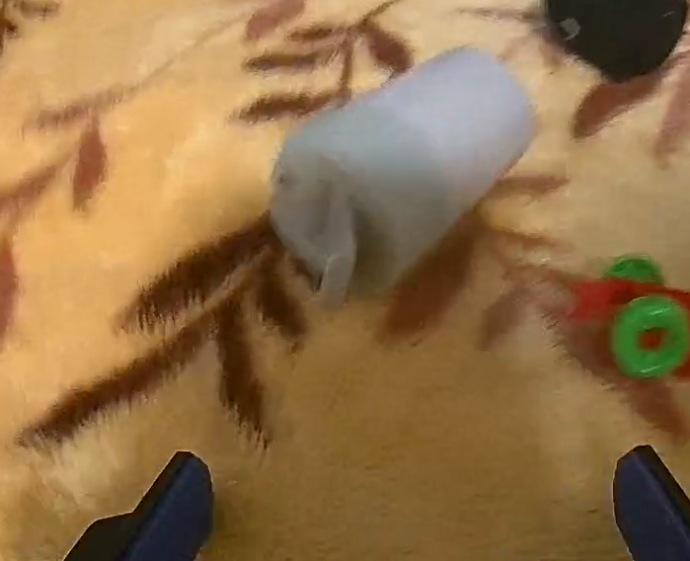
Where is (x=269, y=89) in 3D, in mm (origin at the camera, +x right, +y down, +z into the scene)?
(-31, -77, 237)

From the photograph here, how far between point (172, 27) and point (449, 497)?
0.860ft

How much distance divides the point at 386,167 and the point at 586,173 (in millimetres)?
107

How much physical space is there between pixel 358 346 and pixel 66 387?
0.08 meters

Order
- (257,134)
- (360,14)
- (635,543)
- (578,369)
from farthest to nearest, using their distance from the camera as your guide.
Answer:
(360,14) → (257,134) → (578,369) → (635,543)

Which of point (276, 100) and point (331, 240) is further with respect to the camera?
point (276, 100)

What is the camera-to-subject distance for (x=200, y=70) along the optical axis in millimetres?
247

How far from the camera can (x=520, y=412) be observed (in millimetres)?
141

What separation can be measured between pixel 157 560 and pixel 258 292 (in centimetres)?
9.6

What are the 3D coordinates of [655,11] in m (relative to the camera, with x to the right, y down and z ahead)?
(0.138, -0.125, 0.231)

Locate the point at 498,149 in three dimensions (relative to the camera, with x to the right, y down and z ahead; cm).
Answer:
(4.5, -4.0, 17.6)

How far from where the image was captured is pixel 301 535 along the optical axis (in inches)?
4.66

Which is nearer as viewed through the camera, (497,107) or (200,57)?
(497,107)

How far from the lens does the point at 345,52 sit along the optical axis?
0.845ft

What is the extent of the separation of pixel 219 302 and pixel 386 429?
6.3 centimetres

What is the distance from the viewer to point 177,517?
99 millimetres

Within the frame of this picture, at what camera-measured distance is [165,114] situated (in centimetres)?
22.6

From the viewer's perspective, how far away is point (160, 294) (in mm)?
175

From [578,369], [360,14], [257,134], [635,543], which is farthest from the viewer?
[360,14]

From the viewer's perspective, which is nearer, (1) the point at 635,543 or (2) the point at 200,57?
(1) the point at 635,543

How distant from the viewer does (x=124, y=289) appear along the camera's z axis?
17.7 centimetres

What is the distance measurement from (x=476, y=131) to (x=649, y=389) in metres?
0.09

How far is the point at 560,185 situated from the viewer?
0.692 ft
